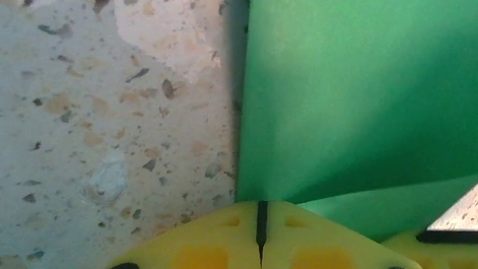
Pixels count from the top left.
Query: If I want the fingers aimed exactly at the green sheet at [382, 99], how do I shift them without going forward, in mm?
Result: right by 31, up by 21
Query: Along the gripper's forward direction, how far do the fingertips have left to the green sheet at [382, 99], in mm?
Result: 22
